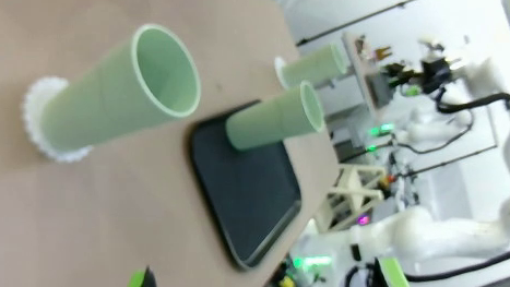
Input: Before I do anything, I need to know how wide the mint cup at (135, 85) is. Use millimetres. Return JSON.
Output: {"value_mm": 71}
